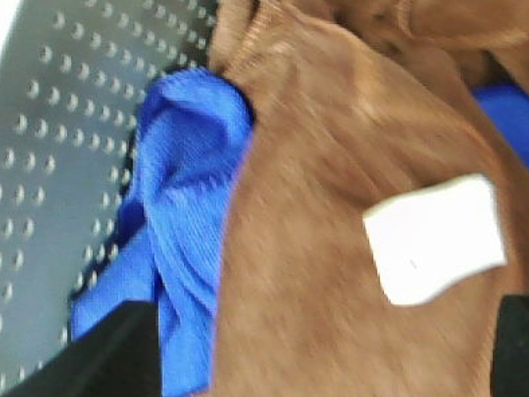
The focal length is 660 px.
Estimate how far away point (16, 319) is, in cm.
21.0
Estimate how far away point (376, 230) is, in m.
0.169
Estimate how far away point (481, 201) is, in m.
0.172
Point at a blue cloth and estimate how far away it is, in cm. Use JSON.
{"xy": [196, 120], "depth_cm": 25.0}
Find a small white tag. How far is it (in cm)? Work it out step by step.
Pixel: (435, 235)
Edge pixels: (375, 260), (498, 223)
Apparent span = √((498 - 375)² + (260 - 223)²) = 128 px
Physical span ≈ 3.5 cm
Distance = focal length × physical span / apparent span = 660 × 3.5 / 128 = 18.0 cm
